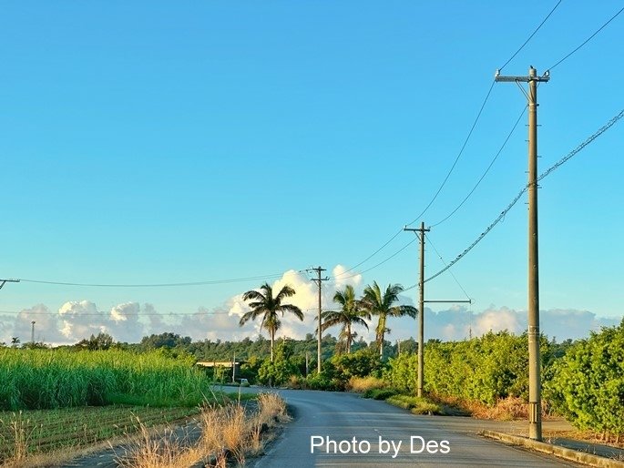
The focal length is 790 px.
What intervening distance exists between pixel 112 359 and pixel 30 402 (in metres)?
7.66

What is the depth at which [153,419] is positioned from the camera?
24625mm

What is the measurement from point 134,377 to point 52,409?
20.5 feet

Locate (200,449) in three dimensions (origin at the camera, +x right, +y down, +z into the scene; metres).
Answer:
(-2.02, 3.91, 14.40)

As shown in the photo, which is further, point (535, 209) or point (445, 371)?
point (445, 371)

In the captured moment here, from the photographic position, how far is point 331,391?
6575 cm

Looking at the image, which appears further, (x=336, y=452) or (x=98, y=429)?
(x=98, y=429)

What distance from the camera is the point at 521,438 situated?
1989 centimetres

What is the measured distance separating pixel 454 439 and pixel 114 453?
9244 mm

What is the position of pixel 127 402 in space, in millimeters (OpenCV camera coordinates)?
(-7378, 6776, 31797)

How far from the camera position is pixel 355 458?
50.6 ft

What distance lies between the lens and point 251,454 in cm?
1562

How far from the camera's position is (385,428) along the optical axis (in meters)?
24.0

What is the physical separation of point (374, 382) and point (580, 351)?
135ft

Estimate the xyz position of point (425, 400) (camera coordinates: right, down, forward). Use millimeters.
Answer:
(5470, 7986, 38094)

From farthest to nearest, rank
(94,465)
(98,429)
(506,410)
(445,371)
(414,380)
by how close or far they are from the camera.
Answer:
(414,380) > (445,371) > (506,410) > (98,429) > (94,465)

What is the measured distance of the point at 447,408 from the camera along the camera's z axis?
37375mm

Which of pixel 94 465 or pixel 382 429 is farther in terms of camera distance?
pixel 382 429

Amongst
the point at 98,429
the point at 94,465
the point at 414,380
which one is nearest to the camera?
the point at 94,465

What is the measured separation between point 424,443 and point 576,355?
531 cm

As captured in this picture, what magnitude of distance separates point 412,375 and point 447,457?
33.8m

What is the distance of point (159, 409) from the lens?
29734 millimetres

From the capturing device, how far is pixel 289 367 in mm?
75438
